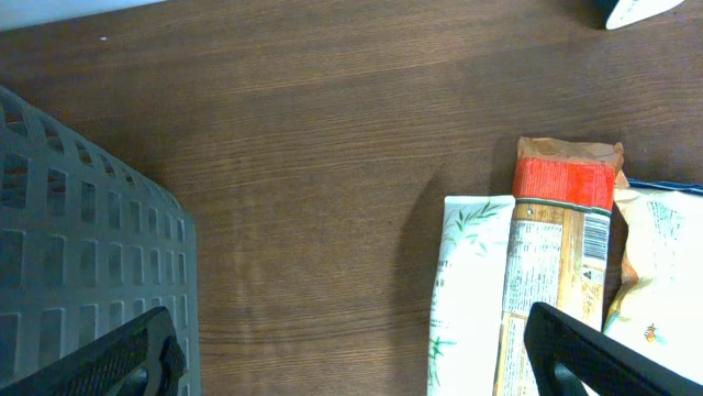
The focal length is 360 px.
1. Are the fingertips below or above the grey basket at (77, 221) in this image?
Below.
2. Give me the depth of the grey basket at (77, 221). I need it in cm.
20.1 centimeters.
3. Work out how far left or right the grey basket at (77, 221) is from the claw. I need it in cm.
Left: 15.6 centimeters.
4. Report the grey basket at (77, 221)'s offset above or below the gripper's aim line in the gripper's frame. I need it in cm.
Down: 2.8 centimeters.
